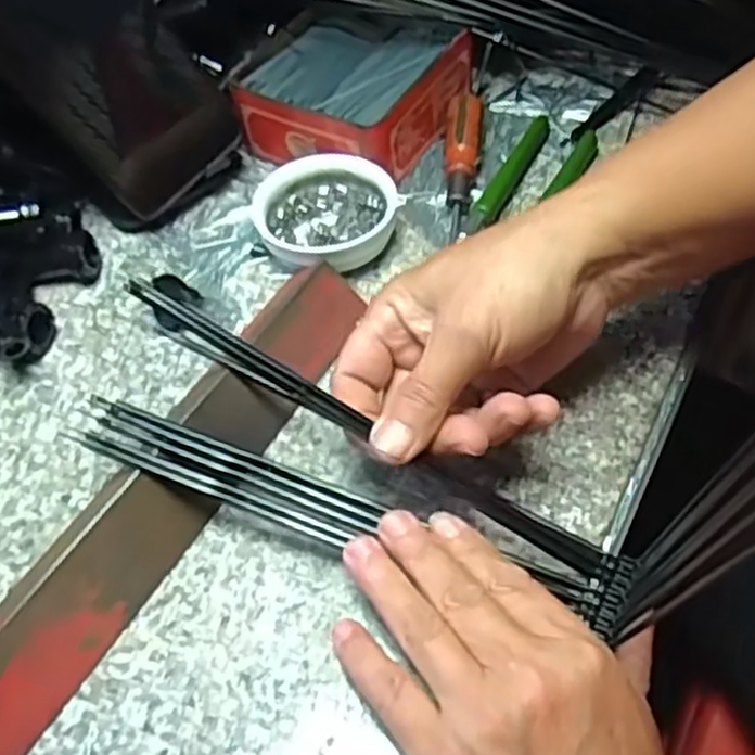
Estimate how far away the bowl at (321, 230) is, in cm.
42.9
